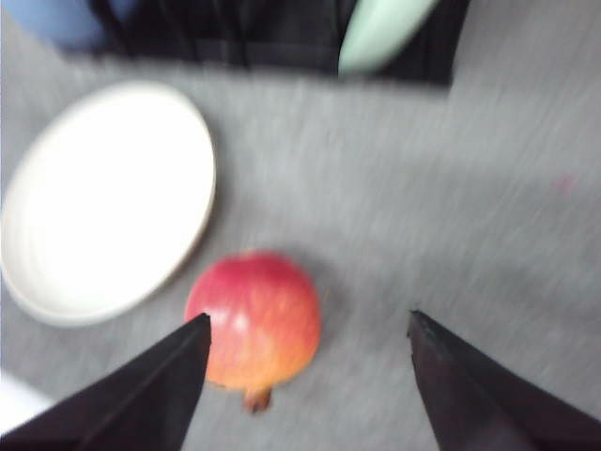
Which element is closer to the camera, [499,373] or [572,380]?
[499,373]

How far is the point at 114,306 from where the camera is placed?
0.302 m

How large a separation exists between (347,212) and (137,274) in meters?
0.165

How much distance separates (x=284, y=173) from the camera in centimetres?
31.5

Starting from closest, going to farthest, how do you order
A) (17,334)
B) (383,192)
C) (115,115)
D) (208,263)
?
(383,192)
(208,263)
(17,334)
(115,115)

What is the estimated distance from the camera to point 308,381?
0.259 metres

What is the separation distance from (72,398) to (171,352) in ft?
0.074

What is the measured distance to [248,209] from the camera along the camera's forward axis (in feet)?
1.030

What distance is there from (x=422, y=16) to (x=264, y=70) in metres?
0.165

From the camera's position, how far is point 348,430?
0.798 ft

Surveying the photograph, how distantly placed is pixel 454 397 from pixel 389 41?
196 mm

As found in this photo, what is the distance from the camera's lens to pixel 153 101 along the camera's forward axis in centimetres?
35.9

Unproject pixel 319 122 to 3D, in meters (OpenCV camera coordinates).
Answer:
(0.008, -0.077, 0.320)

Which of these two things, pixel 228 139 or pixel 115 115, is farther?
pixel 115 115

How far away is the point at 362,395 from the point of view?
0.247 metres

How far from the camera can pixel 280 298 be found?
214 mm

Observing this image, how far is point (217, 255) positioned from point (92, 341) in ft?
0.375

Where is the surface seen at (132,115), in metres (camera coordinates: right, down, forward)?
(-0.153, -0.095, 0.372)

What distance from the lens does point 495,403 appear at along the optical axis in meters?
0.078

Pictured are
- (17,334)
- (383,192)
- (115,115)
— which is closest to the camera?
(383,192)

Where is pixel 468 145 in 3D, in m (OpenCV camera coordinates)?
(0.104, -0.052, 0.278)

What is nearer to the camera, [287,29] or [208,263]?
[208,263]

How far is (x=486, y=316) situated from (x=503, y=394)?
173 mm
